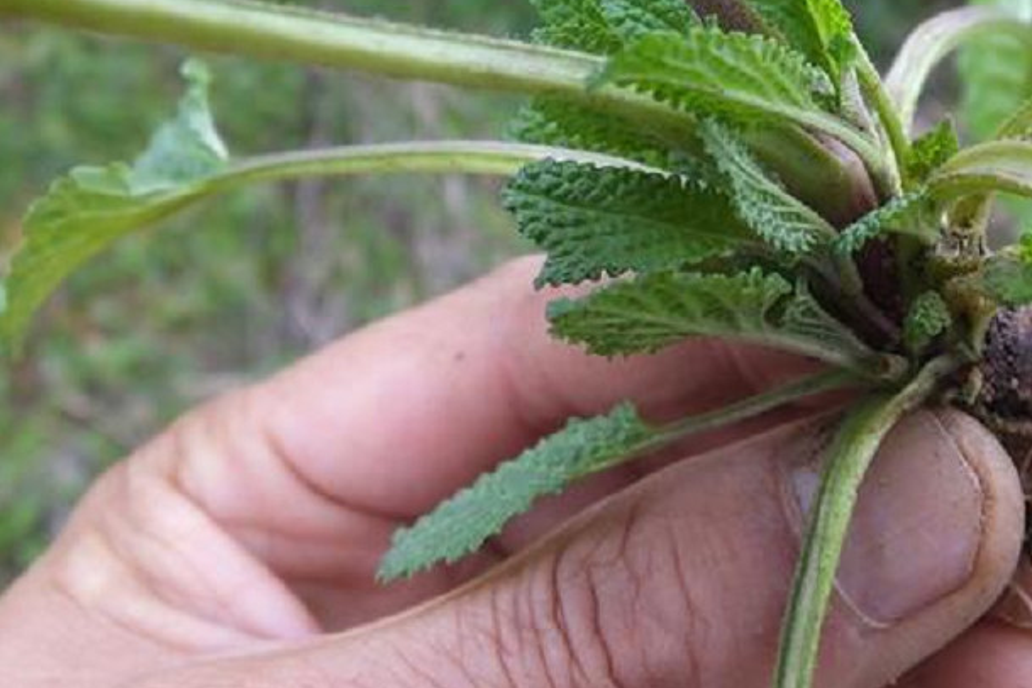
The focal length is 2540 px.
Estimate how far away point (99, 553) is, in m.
0.29
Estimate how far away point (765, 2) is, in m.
0.22
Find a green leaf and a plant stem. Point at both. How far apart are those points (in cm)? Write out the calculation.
Green leaf: at (568, 468), depth ≈ 24.0 cm
Plant stem: at (405, 161), depth ≈ 24.4 cm
Gap across the image ≈ 3.3 cm
Depth gap = 24.4 - 24.0 = 0.4 cm
Distance = sqrt(gap across the image^2 + depth gap^2) = sqrt(3.3^2 + 0.4^2) = 3.3 cm
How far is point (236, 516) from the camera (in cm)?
30.6
